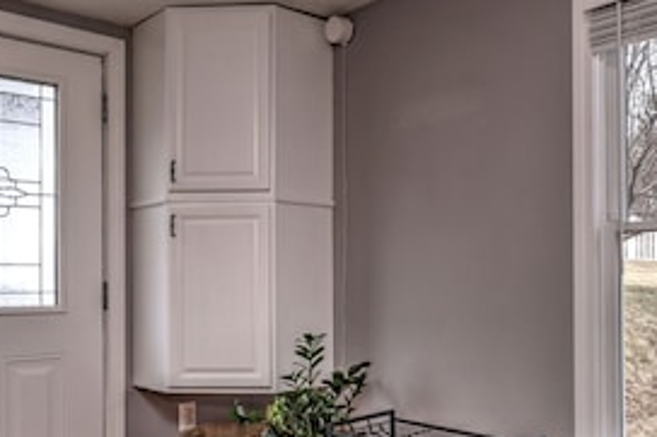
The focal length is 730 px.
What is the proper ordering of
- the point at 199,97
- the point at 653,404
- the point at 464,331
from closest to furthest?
the point at 653,404 → the point at 464,331 → the point at 199,97

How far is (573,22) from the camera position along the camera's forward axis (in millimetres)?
2193

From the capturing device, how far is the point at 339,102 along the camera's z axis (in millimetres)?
3106

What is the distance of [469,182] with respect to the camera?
98.5 inches

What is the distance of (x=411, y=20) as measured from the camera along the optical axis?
9.13 ft

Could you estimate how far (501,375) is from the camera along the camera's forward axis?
2.33 meters

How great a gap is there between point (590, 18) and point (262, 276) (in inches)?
59.1

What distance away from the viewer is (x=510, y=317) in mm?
2318

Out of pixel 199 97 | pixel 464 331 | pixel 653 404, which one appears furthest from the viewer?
pixel 199 97

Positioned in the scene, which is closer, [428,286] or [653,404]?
[653,404]

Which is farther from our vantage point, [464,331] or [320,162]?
[320,162]

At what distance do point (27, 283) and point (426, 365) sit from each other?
156 centimetres

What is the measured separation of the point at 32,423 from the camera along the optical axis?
9.34 ft

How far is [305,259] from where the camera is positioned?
9.79ft

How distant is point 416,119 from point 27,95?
1.51m

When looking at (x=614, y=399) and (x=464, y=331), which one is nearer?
(x=614, y=399)

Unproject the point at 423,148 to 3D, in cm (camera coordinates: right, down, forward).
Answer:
(35, -25, 269)

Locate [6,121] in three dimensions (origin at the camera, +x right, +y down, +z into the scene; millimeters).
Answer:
(-1212, -354, 2895)

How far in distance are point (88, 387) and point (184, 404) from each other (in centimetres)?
40

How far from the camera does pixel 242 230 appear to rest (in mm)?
2911

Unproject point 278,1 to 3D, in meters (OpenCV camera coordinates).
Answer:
(-0.18, -0.84, 2.96)

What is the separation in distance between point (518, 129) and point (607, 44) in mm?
376

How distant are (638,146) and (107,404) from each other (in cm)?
224
